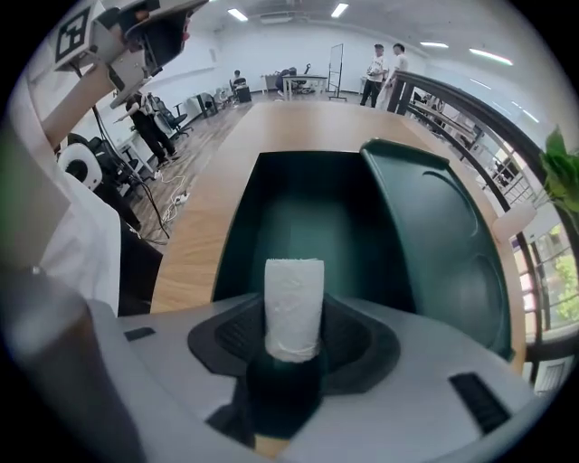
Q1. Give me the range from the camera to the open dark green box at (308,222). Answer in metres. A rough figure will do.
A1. Approx. 0.17 metres

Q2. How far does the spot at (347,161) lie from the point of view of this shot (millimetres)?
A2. Approx. 148 millimetres

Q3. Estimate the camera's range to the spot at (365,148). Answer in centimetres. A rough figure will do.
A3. Approx. 13 centimetres

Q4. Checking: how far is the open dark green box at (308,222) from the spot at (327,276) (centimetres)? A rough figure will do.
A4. Approx. 7 centimetres

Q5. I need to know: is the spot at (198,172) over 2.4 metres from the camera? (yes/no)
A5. No

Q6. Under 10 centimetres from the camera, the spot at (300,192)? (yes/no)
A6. No

